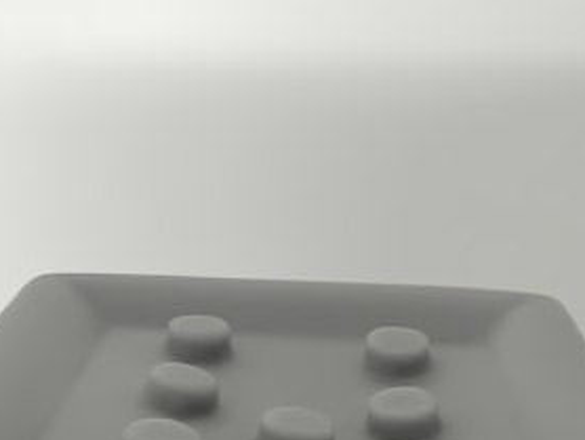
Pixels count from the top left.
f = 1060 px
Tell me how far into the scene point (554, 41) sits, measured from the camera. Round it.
About 19 centimeters.

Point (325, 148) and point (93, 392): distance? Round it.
Roughly 11 centimeters in a straight line.

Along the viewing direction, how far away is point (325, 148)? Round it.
Depth: 19 centimeters.

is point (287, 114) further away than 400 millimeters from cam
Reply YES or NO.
NO

